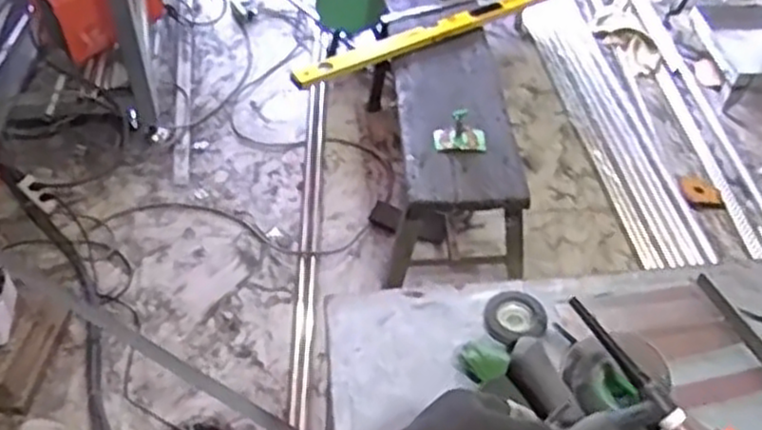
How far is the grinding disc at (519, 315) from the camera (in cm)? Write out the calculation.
Edge pixels: (483, 319), (547, 319)
Physical size ≈ 6.4 cm
Apparent size = 547 - 483 = 64 px
Focal length ≈ 750 px
Distance from the camera = focal length · physical size / apparent size = 750 · 6.4 / 64 = 75.0 cm
